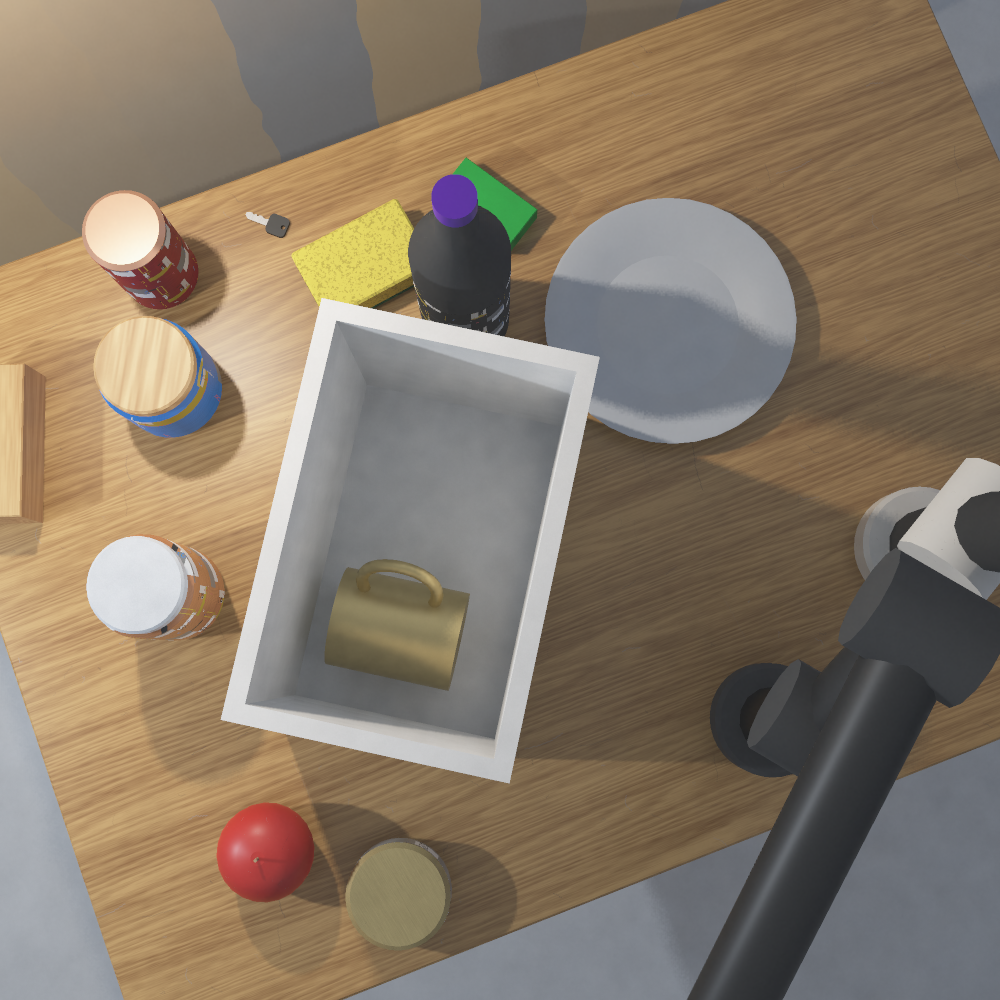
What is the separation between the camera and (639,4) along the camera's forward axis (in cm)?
134.5

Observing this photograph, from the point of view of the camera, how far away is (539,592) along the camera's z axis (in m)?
0.888

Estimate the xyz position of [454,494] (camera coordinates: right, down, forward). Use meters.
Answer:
(-0.039, -0.005, 1.115)

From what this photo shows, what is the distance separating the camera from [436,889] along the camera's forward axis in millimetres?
1044

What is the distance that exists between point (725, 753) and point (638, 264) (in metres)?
0.427

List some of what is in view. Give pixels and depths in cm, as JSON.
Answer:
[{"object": "sponge", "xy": [360, 259], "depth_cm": 110.6}]

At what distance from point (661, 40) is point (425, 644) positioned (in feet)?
1.919

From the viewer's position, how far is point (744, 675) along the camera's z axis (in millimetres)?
1065

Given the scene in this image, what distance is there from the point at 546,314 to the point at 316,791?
44.9 centimetres

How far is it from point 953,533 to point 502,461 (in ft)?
1.240

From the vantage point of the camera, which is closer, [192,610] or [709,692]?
[192,610]

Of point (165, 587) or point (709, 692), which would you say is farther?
point (709, 692)

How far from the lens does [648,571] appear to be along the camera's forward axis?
3.642 ft

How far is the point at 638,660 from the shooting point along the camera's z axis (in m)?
1.101

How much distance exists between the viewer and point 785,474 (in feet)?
3.676

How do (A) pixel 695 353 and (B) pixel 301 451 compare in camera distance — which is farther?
(A) pixel 695 353

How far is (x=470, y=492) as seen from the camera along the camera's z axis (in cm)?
111.5

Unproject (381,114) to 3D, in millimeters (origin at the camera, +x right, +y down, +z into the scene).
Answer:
(-125, -407, 1369)
